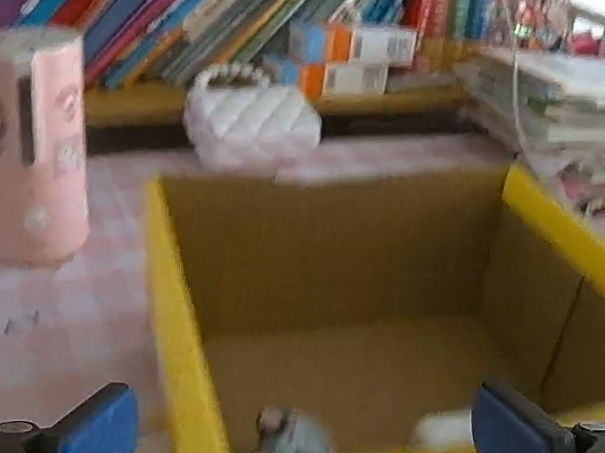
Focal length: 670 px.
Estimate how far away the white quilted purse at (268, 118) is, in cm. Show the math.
Actual size ~ 14.1 cm
Edge pixels: (182, 117), (321, 119)
Size in pixels = sqrt((321 - 182)**2 + (119 - 117)**2) = 139 px
Depth = focal length * actual size / size in pixels = 670 * 14.1 / 139 = 68.0 cm
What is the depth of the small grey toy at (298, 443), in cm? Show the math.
Actual size ~ 4.0 cm
Edge pixels: (257, 442), (332, 445)
Size in pixels = sqrt((332 - 257)**2 + (445 - 442)**2) = 75 px
Depth = focal length * actual size / size in pixels = 670 * 4.0 / 75 = 35.7 cm
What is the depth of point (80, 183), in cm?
48.3
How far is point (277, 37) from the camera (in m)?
0.766
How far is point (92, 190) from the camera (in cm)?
58.9
